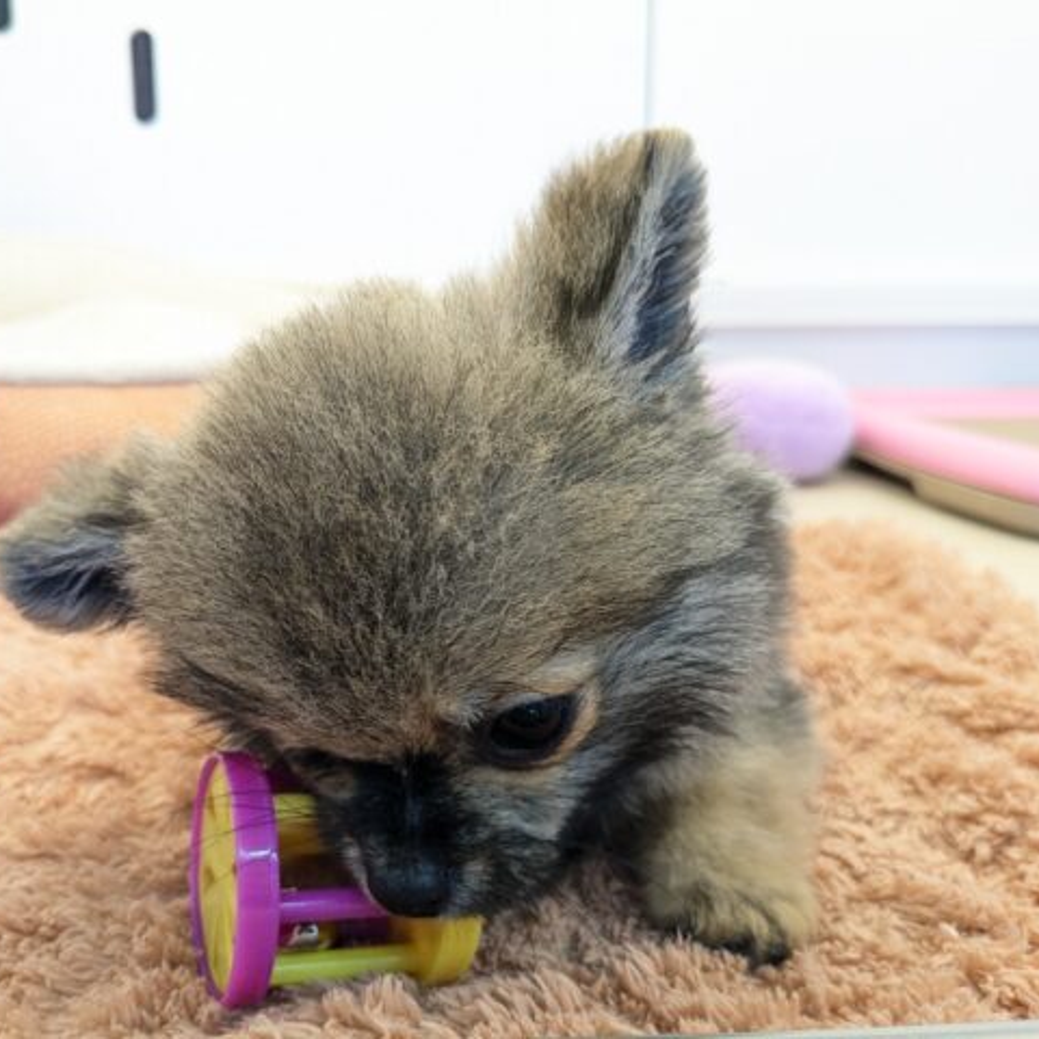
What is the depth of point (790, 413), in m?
0.806
